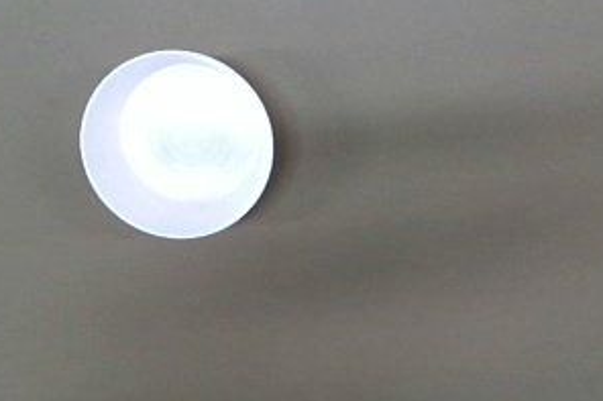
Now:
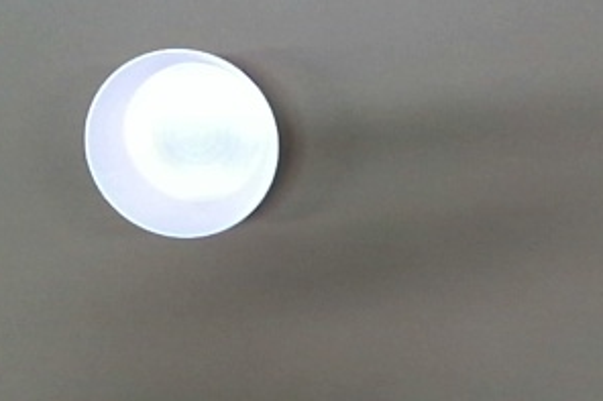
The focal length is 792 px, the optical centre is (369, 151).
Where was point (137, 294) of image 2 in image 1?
[134, 295]
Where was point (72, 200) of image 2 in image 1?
[68, 202]
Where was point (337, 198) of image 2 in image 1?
[332, 198]
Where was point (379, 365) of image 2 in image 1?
[376, 365]
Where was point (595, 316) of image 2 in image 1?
[591, 315]
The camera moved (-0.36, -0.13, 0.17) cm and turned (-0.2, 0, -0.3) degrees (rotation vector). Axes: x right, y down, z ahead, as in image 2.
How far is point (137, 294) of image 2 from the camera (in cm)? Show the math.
Same point in image 1: (134, 295)
Lens distortion: small
Corrected for the turn = (134, 295) rotated by (0.2, 0, 0.3) degrees = (133, 291)
Disparity in x = 133 - 137 = -4 px, too small to triangulate
Depth by eye ≈ 55.3 cm
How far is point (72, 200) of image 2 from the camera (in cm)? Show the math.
Same point in image 1: (68, 202)
Lens distortion: small
Corrected for the turn = (68, 202) rotated by (0.2, 0, 0.3) degrees = (68, 198)
Disparity in x = 68 - 72 = -4 px, too small to triangulate
Depth by eye ≈ 53.6 cm
